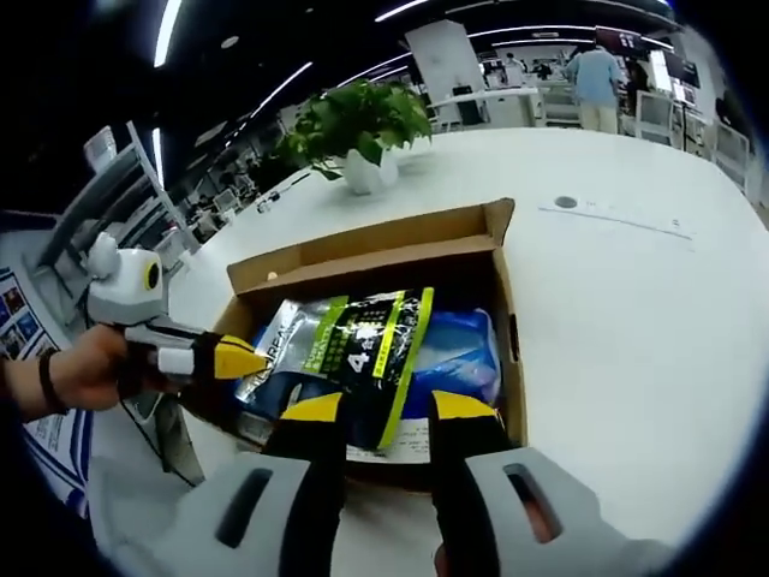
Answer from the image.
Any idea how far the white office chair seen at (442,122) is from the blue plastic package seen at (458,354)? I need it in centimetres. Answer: approx. 441.6 cm
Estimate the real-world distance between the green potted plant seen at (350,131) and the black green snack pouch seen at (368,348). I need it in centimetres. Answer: approx. 46.6 cm
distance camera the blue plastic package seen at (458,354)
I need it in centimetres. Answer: approx. 15.4 cm
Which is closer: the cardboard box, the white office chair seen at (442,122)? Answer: the cardboard box
